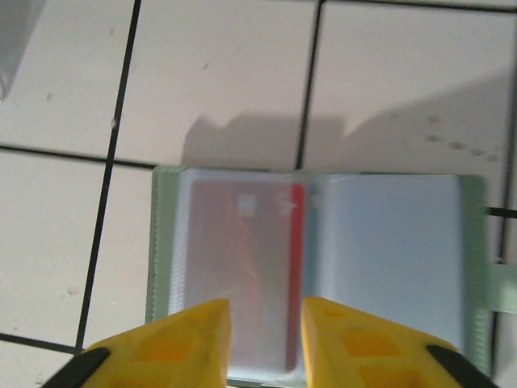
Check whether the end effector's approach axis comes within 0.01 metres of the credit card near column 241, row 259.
Nope

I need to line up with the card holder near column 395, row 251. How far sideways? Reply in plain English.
0.064 metres right, roughly.

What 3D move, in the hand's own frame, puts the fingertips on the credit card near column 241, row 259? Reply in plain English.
It's 0.010 metres left, 0.021 metres down and 0.054 metres forward.

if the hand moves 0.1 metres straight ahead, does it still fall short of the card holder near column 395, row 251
Nope

